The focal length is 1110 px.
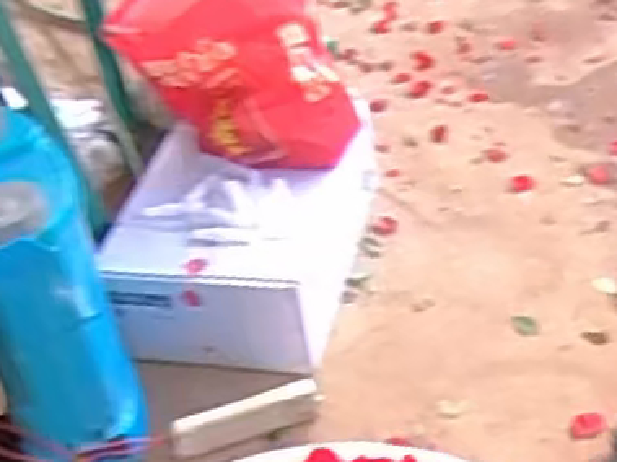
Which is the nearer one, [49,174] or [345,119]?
[49,174]

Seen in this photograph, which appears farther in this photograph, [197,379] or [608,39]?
[608,39]

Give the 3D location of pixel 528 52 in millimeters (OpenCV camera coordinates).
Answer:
(485, -394, 2431)

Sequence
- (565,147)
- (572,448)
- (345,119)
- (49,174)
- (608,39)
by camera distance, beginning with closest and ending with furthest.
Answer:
(49,174) → (572,448) → (345,119) → (565,147) → (608,39)

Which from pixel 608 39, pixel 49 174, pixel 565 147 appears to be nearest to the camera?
pixel 49 174

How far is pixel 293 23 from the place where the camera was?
172.1 cm

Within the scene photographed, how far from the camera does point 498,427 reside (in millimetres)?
1599

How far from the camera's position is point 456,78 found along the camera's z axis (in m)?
2.359

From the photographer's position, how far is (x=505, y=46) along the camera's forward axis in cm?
246.9

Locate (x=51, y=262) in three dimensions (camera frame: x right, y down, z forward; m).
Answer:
(-0.311, 0.038, 1.333)

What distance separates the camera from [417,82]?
2348 millimetres

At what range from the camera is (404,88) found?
2.340 metres

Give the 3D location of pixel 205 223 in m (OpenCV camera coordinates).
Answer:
(-0.161, -0.012, 1.738)

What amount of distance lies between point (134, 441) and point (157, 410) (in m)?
0.056

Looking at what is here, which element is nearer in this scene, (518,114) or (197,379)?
(197,379)

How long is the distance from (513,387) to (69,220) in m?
0.702

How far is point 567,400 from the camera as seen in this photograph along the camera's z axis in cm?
163.1

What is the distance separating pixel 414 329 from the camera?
177.6cm

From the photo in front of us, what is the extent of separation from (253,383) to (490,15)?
1289 millimetres

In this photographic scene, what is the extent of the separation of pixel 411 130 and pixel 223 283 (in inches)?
27.00

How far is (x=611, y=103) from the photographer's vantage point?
7.287 feet

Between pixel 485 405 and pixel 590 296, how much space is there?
311 millimetres

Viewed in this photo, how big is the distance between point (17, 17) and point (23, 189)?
4.209 feet
